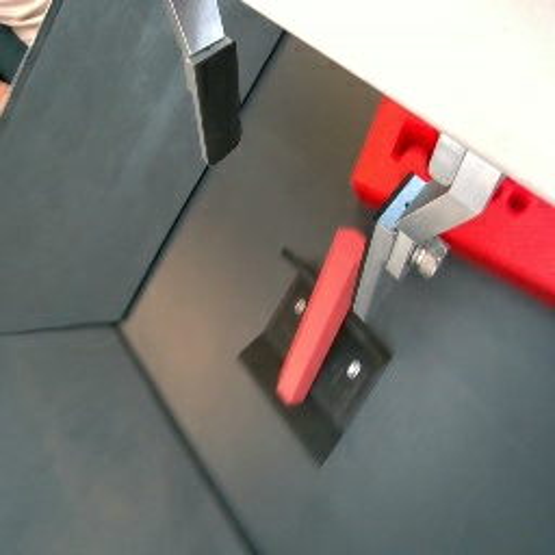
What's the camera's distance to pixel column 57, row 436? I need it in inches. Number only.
15.6
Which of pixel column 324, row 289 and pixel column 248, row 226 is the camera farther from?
pixel column 248, row 226
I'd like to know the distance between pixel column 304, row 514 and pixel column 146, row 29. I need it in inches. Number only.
17.6
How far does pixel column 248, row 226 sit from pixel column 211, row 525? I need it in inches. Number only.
10.3
